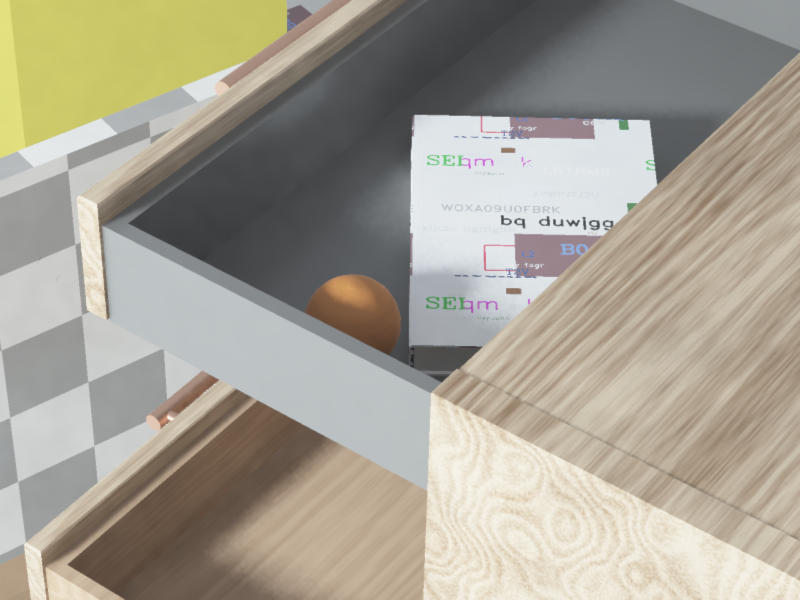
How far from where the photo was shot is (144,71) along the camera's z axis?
256.7 centimetres

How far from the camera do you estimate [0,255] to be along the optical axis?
1.425 m

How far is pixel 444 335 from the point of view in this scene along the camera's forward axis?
1.005 meters

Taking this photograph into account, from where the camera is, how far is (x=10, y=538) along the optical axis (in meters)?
1.575

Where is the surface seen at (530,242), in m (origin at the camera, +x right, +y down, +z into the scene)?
(0.060, -0.027, 1.056)

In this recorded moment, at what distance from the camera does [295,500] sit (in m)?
1.315

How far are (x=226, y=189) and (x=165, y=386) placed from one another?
54.5 centimetres

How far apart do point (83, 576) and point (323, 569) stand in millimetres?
146

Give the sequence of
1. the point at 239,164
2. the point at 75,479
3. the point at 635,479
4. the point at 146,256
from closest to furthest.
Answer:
the point at 635,479, the point at 146,256, the point at 239,164, the point at 75,479

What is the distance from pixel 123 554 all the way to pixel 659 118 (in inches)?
14.78

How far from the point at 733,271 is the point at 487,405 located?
133mm

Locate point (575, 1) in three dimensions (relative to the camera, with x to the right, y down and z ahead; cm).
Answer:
(9.6, -16.3, 124.3)

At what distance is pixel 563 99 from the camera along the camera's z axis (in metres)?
1.174

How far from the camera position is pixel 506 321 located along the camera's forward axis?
39.89 inches

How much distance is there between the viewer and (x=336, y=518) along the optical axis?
1.305 m

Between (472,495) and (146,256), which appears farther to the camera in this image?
(146,256)

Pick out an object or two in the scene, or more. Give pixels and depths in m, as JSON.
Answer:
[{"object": "ball", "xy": [358, 310], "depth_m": 0.985}]

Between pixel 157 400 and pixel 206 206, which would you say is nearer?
pixel 206 206
